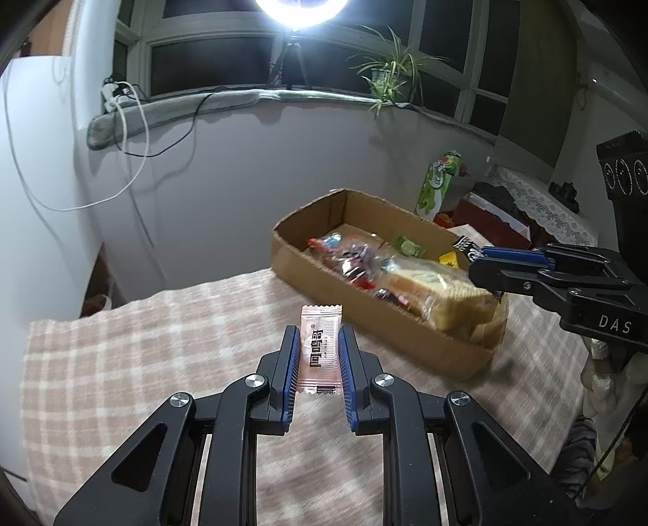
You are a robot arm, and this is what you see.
Is the point at (281, 365) less than 4.2 centimeters from the camera? Answer in JSON. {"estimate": false}
I'd like the distance from the camera to the point at (171, 335). (in centimeters) Answer in JSON. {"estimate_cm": 20.8}
How far is the point at (513, 283) from the point at (281, 365) (centimeters)? Answer in JSON. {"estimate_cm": 13.4}
Give the depth of the point at (331, 150) relative to the camera. (in centimeters) Answer in JSON. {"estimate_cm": 63.3}
which of the point at (513, 283) and the point at (363, 196) does the camera see from farther away
Answer in JSON. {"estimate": "point at (363, 196)"}
Need to know the nearer one: the point at (407, 304) or the point at (448, 171). Answer in JSON. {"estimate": "point at (407, 304)"}
